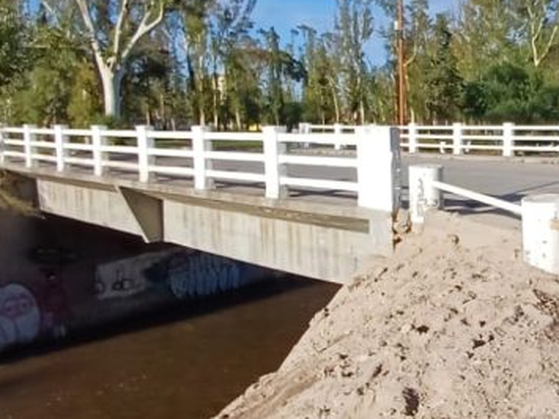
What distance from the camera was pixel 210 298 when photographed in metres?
21.6

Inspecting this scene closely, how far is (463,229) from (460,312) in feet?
6.85

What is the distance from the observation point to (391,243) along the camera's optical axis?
29.6 ft

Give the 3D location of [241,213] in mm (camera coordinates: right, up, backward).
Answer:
(-484, -61, -11962)

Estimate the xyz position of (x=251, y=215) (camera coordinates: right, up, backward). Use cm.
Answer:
(-34, -8, -1175)

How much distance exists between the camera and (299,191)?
494 inches

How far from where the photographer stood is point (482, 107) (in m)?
34.6

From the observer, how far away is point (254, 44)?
60984 millimetres

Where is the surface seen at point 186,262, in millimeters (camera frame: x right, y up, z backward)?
(-2245, -1388, -21354)

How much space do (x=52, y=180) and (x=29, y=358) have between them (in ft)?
12.5

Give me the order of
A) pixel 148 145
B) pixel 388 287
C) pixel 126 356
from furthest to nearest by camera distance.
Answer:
pixel 126 356, pixel 148 145, pixel 388 287

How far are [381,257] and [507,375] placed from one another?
4.16 meters

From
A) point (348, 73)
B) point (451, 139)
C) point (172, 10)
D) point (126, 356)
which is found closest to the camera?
point (126, 356)

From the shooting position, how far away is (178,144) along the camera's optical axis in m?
34.6

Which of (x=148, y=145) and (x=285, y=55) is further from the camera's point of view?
(x=285, y=55)

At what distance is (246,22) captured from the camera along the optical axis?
186 feet

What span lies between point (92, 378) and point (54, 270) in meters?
4.20

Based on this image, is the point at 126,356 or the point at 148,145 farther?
the point at 126,356

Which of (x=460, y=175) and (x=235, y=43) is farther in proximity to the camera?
(x=235, y=43)

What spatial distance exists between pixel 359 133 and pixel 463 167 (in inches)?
412

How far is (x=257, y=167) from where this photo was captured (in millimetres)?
21847

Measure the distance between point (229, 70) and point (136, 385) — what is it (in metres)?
43.9

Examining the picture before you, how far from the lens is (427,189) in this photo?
8844mm
